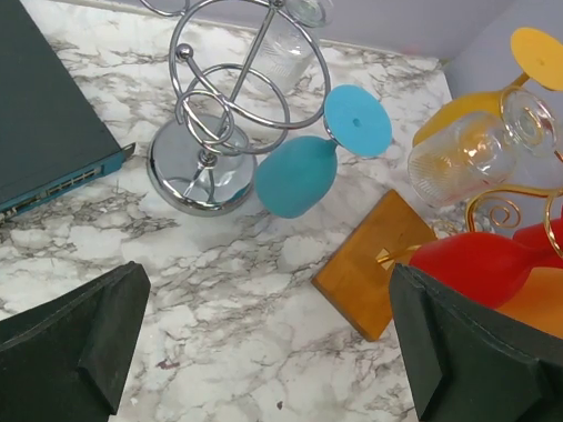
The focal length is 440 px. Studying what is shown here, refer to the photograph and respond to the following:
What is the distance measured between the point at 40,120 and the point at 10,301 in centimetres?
20.2

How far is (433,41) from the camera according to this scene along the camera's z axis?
840mm

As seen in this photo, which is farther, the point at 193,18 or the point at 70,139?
the point at 193,18

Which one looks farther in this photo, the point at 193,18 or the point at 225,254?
the point at 193,18

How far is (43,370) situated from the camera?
8.9cm

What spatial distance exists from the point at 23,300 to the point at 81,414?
428 millimetres

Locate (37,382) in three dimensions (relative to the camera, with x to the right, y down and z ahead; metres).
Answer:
(-0.049, 0.034, 0.086)

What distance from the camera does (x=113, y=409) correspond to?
12.5cm

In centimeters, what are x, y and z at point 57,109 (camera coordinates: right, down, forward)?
(-25.9, -11.7, 50.5)

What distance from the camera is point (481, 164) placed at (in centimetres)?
35.8

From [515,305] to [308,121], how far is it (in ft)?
0.878

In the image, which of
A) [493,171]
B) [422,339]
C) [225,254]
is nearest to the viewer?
[422,339]

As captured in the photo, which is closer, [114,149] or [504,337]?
[504,337]

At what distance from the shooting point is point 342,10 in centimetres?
72.9

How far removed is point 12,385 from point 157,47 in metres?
0.635

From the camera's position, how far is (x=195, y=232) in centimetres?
56.4

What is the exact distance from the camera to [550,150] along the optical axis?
334 mm

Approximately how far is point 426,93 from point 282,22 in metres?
0.467

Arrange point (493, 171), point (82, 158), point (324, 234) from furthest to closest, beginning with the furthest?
1. point (324, 234)
2. point (82, 158)
3. point (493, 171)

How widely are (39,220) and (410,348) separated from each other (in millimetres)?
484

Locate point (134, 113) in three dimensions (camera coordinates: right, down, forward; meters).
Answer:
(-0.197, -0.130, 0.588)

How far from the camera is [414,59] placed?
0.857 m

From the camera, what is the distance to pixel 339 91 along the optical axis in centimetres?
41.3
